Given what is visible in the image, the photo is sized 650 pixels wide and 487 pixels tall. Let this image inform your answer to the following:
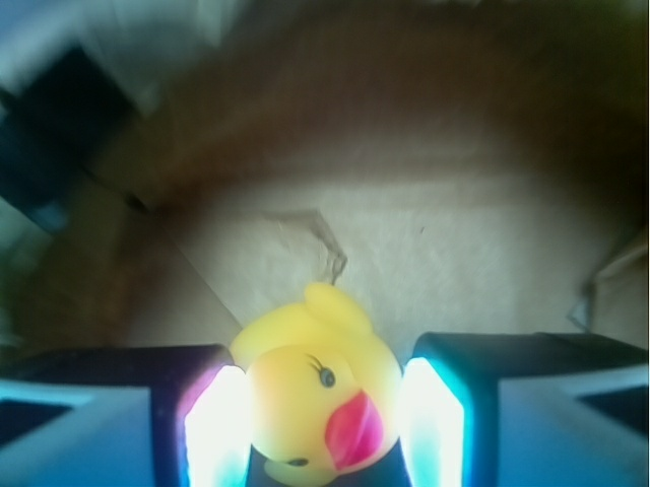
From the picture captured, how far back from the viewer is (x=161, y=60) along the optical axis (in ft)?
0.26

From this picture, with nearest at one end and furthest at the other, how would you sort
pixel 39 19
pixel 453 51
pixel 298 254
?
1. pixel 39 19
2. pixel 453 51
3. pixel 298 254

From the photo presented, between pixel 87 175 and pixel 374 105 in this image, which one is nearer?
pixel 87 175

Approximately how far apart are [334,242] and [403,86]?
67 mm

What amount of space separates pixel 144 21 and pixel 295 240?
0.317 feet

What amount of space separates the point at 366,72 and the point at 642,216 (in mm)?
127

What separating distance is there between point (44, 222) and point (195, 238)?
0.279 feet

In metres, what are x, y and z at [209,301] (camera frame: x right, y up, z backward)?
(-0.044, -0.024, -0.149)

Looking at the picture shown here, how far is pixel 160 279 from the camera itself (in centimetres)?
15.6

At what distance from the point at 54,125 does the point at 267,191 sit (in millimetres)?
92

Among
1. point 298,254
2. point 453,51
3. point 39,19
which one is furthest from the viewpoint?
point 298,254

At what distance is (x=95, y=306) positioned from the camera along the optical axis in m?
0.14

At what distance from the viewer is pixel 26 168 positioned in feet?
0.23

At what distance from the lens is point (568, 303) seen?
4.86 inches

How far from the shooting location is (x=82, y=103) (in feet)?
0.24

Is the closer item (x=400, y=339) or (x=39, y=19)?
(x=39, y=19)

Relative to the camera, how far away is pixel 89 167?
0.08m

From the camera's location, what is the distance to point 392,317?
0.442 feet

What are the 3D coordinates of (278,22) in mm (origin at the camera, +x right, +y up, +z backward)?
(-8, 62, -89)

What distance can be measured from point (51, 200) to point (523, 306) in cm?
15.6

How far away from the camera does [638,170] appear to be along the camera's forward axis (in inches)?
4.78

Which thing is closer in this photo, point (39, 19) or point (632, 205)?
point (39, 19)

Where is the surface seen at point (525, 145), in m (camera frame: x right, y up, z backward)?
(0.088, 0.042, -0.131)
